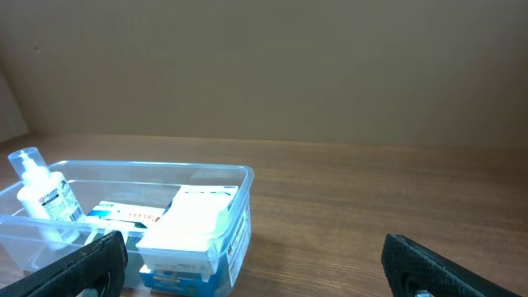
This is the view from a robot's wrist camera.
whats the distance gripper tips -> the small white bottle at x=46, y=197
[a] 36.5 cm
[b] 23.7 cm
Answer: [a] 36.5 cm
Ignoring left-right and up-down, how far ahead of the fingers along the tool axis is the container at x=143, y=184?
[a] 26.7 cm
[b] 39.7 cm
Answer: [a] 26.7 cm
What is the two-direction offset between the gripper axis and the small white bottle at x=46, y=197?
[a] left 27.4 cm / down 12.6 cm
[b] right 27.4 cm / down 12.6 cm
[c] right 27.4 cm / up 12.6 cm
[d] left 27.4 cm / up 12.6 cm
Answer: [a] left 27.4 cm / down 12.6 cm
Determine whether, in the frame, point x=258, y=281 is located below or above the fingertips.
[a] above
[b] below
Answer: [b] below
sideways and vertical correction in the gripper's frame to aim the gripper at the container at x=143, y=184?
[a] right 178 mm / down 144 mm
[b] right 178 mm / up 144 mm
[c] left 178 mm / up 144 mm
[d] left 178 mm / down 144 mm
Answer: [d] left 178 mm / down 144 mm
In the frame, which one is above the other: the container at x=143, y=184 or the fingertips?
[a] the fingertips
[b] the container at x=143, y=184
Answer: [b] the container at x=143, y=184
